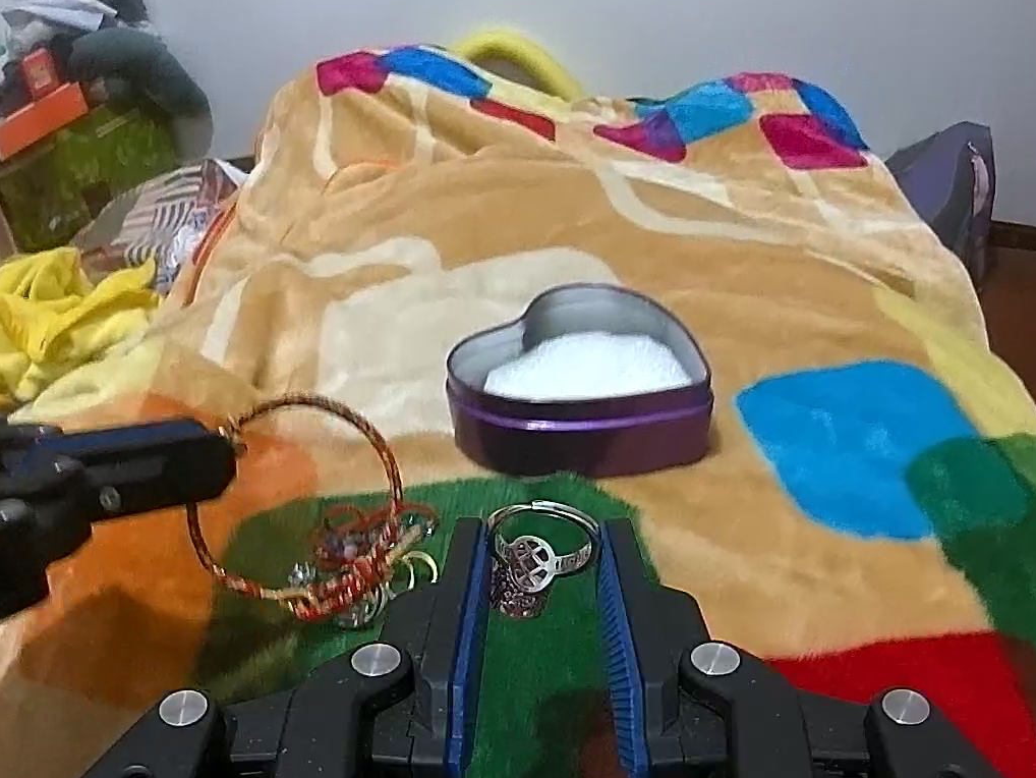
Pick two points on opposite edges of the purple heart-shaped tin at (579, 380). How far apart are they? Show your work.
Actual span ≈ 9.8 cm
Endpoints: (446, 391), (711, 371)
Span in pixels = √((711 - 446)² + (391 - 371)²) = 266 px
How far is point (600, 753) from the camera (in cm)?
14.4
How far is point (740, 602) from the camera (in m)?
0.17
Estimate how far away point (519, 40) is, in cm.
132.7
